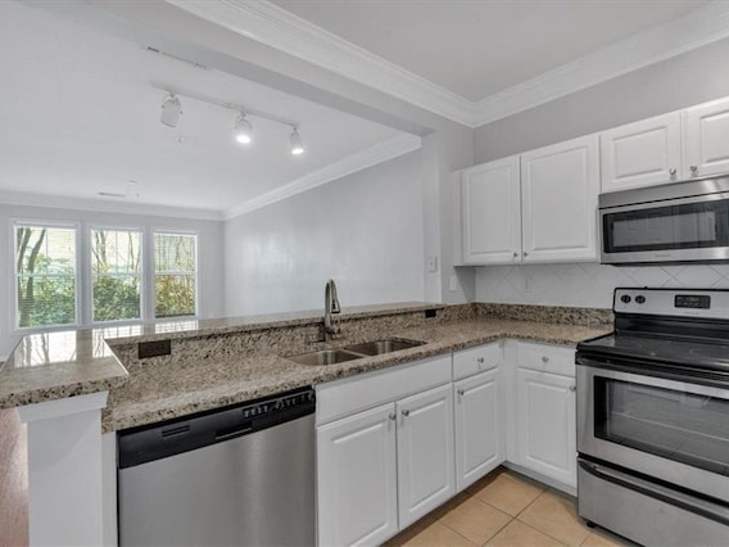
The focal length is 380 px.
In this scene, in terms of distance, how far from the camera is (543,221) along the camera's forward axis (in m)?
2.40

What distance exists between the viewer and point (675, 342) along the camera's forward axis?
6.20 ft

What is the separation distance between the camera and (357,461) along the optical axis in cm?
160

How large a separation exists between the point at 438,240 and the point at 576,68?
4.78 feet

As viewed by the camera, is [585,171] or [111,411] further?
[585,171]

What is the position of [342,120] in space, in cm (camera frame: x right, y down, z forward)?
(-20, -139, 348)

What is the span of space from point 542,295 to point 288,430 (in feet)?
6.92

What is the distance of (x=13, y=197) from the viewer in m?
6.42

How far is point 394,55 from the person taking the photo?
7.87ft

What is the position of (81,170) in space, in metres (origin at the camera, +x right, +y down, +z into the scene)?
(-3.60, -1.32, 5.06)

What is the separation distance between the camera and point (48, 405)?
0.97 meters

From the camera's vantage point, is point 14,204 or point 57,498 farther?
point 14,204

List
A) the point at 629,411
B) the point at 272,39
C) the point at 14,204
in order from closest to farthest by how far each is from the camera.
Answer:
the point at 629,411, the point at 272,39, the point at 14,204

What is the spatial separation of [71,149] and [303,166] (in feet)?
8.07

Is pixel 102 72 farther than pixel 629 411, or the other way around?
pixel 102 72

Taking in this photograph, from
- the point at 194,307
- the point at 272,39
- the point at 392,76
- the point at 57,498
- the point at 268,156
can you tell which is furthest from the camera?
the point at 194,307

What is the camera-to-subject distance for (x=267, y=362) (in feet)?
5.63

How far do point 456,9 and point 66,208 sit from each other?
744cm

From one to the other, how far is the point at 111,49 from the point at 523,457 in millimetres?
3488

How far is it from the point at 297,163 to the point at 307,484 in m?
4.05

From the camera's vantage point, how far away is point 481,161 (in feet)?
10.3

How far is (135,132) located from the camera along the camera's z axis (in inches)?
148

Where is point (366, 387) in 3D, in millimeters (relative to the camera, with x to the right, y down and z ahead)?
(12, 488, 1648)
